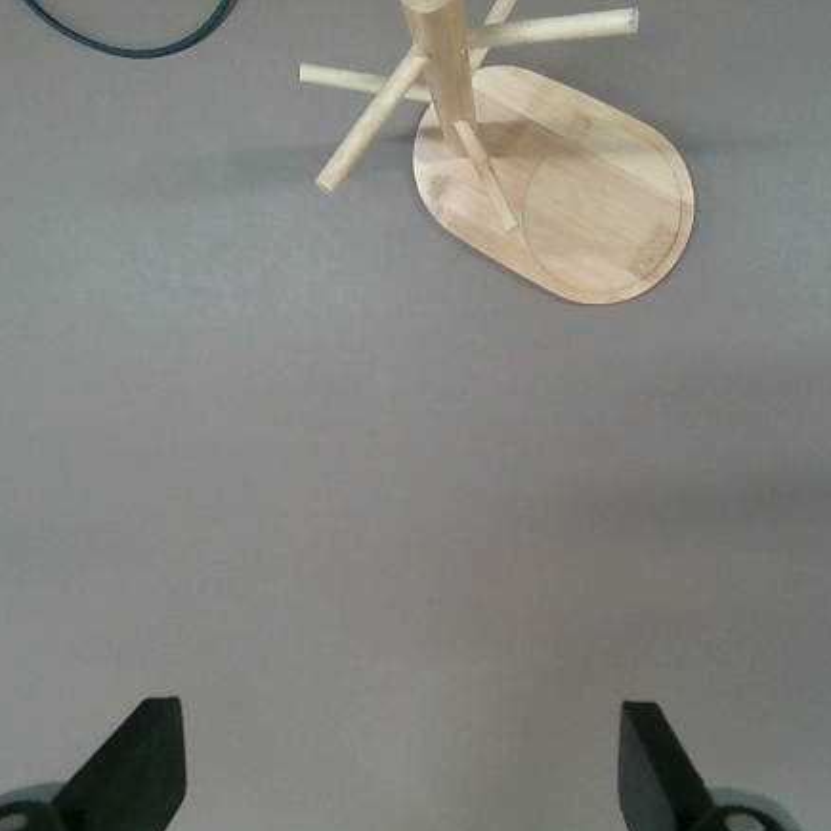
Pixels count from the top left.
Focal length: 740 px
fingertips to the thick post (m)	0.321
